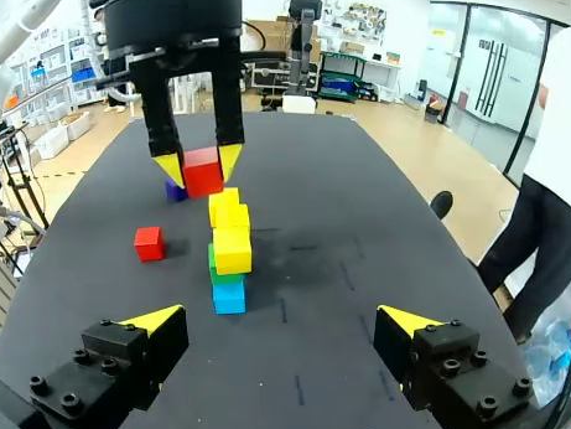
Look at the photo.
**How wide do my fingers need to spread to hold the yellow cube located at (231, 242)? No need to be exact. Tell me briefly.**
The yellow cube located at (231, 242): about 3 centimetres.

**What depth does the camera see the blue cube located at (228, 295) at? No need to be exact. Tell me briefly.**
I'd estimate 24 centimetres.

**Say which is nearer to the lens: the red cube located at (149, 242) or the yellow cube located at (231, 242). Tell me briefly.**
The yellow cube, it seems.

**So how far away from us is the green cube located at (212, 264) in this picture? No need to be exact. Tell me briefly.**
23 centimetres or so.

